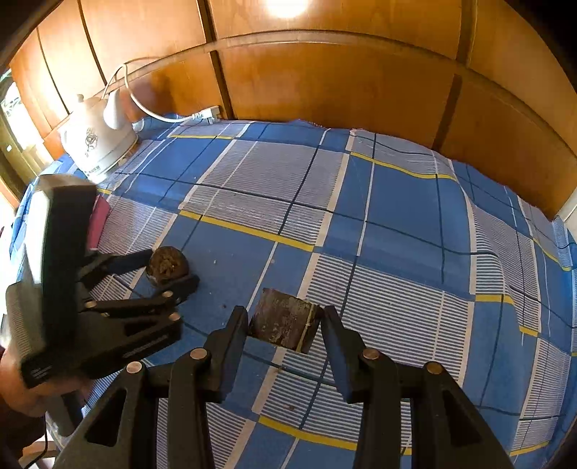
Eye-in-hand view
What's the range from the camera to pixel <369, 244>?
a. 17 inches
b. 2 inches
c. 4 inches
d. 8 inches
d.
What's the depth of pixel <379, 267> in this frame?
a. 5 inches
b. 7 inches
b.
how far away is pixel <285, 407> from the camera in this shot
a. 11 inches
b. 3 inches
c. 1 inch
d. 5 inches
d.
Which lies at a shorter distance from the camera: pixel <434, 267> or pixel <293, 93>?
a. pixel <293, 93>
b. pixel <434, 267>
b.
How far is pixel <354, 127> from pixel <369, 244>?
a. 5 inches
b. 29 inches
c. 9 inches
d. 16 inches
c.
